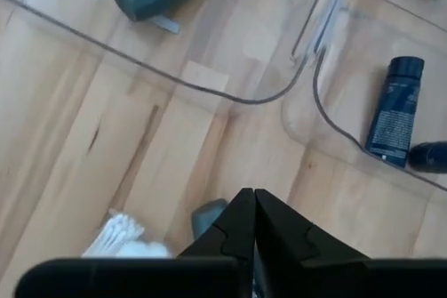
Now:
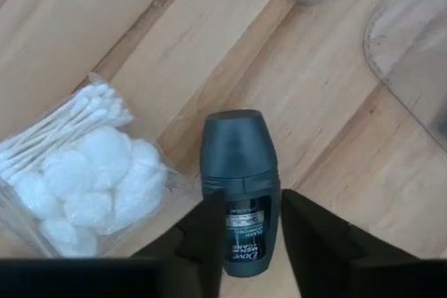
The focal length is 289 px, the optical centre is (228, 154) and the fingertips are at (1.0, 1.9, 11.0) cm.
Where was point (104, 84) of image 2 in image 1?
[120, 213]
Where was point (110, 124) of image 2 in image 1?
[131, 239]
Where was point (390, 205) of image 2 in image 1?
[352, 229]
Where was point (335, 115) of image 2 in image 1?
[284, 179]
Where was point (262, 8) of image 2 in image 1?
[208, 128]
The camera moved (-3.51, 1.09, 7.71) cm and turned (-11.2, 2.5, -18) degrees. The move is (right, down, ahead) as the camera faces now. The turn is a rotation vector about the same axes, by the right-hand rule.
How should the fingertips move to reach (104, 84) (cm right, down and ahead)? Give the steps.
Same point in image 1: (120, 213)
Lens distortion: small
Corrected for the turn = (120, 213) rotated by (11.2, -2.5, 18) degrees = (102, 119)
Disparity in y = 119 - 84 = 35 px
Pixels from centre = 119 - 154 = -35 px
Depth = (focal length * move down - pixels from centre * move ahead) / disparity = (289 * 1.09 - (-35) * 7.71) / 35 = (315.01 - (-269.85)) / 35 = 584.86 / 35 = 16.7 cm
Right of the camera = (x - centre x) * depth / focal length = (104 - 228) * 16.7 / 289 = -7.2 cm
Down from the camera = (y - centre y) * depth / focal length = (84 - 154) * 16.7 / 289 = -4.0 cm
Offset = (right, down, depth) - fingertips = (-7.2, -4.0, 16.7) - (1.0, 1.9, 11.0) = (-8.2, -5.9, 5.7) cm
Between the fingers? no
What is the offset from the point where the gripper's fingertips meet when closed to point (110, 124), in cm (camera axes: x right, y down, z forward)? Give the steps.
Same point in image 1: (131, 239)
Lens distortion: small
Corrected for the turn = (131, 239) rotated by (11.2, -2.5, 18) degrees = (107, 147)
Disparity in y = 147 - 124 = 23 px
Pixels from centre = 147 - 154 = -7 px
Depth = (focal length * move down - pixels from centre * move ahead) / disparity = (289 * 1.09 - (-7) * 7.71) / 23 = (315.01 - (-53.97)) / 23 = 368.98 / 23 = 16.0 cm
Right of the camera = (x - centre x) * depth / focal length = (110 - 228) * 16.0 / 289 = -6.5 cm
Down from the camera = (y - centre y) * depth / focal length = (124 - 154) * 16.0 / 289 = -1.7 cm
Offset = (right, down, depth) - fingertips = (-6.5, -1.7, 16.0) - (1.0, 1.9, 11.0) = (-7.5, -3.6, 5.0) cm
Between the fingers? no
